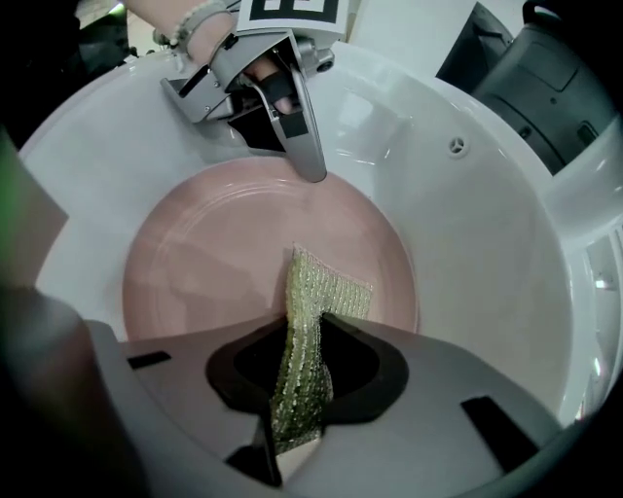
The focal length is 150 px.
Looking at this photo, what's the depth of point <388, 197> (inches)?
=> about 6.7in
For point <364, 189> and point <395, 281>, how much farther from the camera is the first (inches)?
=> about 2.1in
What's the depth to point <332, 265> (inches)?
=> about 5.6in
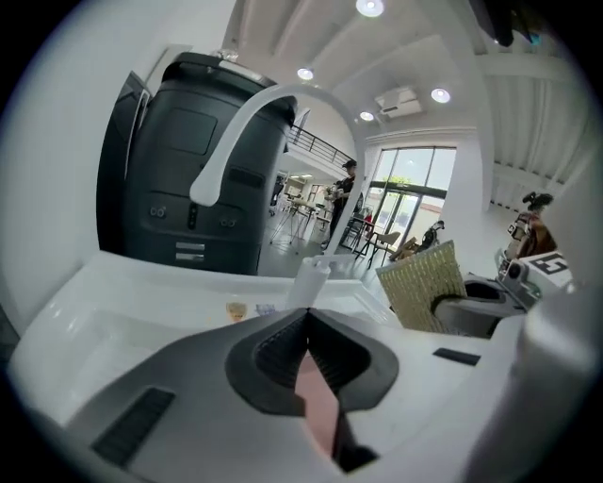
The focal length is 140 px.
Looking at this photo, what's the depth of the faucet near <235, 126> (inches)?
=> about 4.1in
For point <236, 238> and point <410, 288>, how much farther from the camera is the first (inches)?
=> about 14.6in
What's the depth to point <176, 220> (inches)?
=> about 13.8in
